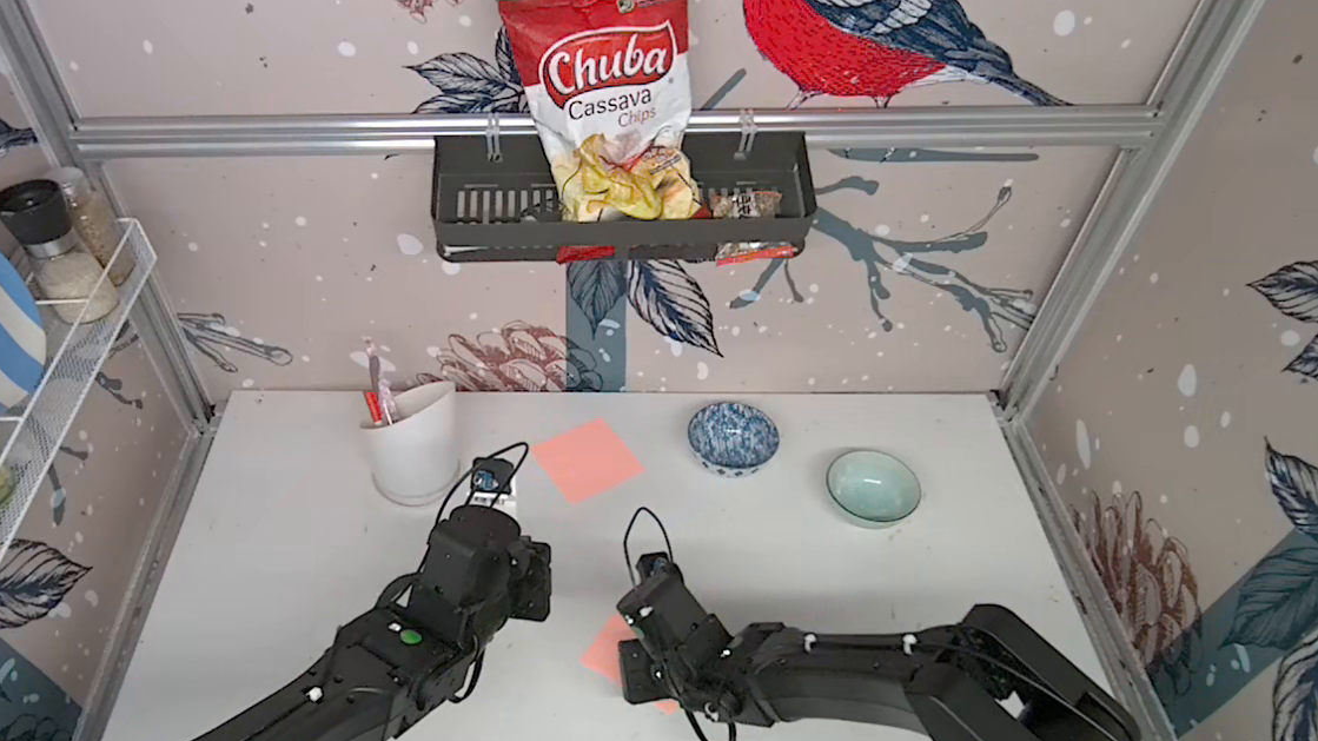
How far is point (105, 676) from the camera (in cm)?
102.8
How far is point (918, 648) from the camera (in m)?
0.56
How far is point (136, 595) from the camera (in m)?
1.10
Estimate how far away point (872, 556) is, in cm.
107.0
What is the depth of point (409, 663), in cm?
60.0
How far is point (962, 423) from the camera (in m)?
1.22
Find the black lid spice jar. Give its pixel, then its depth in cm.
(77, 286), 84.9 cm
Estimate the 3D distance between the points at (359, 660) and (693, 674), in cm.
30.4
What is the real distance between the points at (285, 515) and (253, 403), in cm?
23.0
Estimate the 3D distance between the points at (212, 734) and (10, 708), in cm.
53.1
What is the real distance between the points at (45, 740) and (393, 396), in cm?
54.5
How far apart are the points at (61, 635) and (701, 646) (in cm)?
71.5
